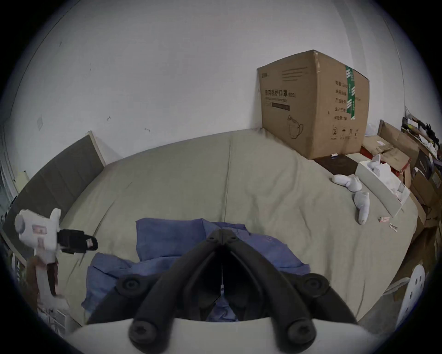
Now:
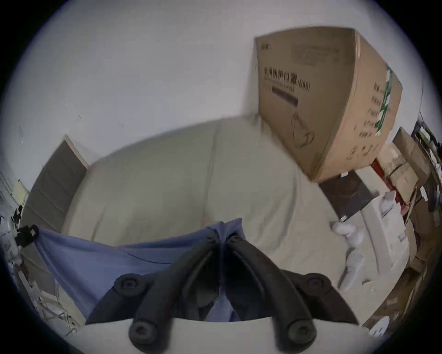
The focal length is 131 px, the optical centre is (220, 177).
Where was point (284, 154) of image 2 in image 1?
[284, 146]
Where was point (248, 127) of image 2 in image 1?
[255, 134]
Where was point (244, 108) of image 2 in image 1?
[251, 123]
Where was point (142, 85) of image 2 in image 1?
[172, 98]
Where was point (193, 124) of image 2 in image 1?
[209, 134]
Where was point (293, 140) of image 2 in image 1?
[290, 136]
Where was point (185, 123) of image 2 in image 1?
[203, 133]
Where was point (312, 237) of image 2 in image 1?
[318, 187]
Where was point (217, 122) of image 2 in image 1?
[230, 133]
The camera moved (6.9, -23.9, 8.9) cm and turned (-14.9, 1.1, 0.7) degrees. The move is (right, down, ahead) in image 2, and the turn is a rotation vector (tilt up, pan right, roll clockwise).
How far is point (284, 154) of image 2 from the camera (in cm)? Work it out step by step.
Same point in image 1: (284, 146)
Lens distortion: too large to triangulate
Depth by eye ≈ 50.8 cm
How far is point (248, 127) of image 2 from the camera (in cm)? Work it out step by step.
Same point in image 1: (255, 134)
Lens distortion: small
With the camera's turn undone = (255, 134) rotated by (14.9, -1.1, -0.7) degrees = (256, 92)
Disparity in y = 92 - 127 = -35 px
Pixels from centre = 92 - 177 = -85 px
Depth = (focal length · move down - pixels from centre · move ahead) / disparity = (131 · (-23.9) - (-85) · 8.9) / (-35) = (-3130.9 - (-756.5)) / (-35) = -2374.4 / (-35) = 67.8 cm
